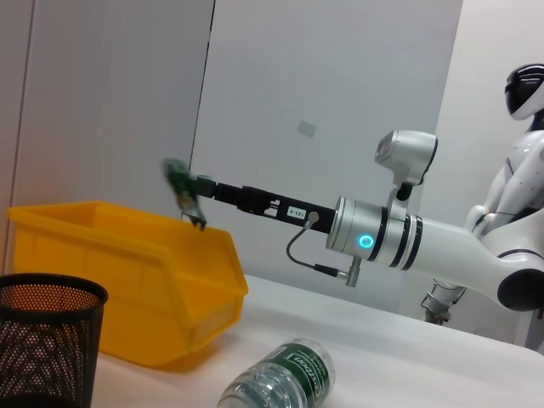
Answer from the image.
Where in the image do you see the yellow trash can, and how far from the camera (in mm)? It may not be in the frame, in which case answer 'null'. (x=127, y=280), 477 mm
